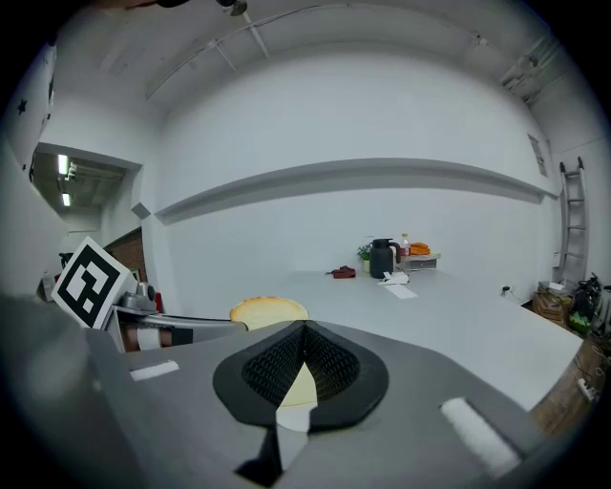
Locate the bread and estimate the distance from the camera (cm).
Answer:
[268, 309], 17.3 cm

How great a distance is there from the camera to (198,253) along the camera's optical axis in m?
1.248

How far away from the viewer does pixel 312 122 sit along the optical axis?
2.685 ft

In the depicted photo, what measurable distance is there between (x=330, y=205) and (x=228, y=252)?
3.053 ft

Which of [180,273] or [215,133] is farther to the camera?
[180,273]

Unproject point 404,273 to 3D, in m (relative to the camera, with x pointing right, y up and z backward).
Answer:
(0.483, -0.142, -0.625)

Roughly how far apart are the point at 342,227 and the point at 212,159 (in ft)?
3.955

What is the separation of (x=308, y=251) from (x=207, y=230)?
97.9cm

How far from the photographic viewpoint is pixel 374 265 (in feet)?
2.407

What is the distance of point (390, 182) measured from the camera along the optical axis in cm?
87.8

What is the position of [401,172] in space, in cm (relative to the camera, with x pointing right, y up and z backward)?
(67.6, 51.6, -85.3)

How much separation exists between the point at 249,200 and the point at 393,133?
1157 millimetres

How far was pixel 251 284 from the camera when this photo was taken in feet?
3.736

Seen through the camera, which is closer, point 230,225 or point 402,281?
point 402,281

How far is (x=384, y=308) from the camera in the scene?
42.4 centimetres

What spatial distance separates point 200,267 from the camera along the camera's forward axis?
4.127 ft

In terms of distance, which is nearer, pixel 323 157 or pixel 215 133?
pixel 323 157

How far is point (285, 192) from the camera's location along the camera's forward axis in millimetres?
1029
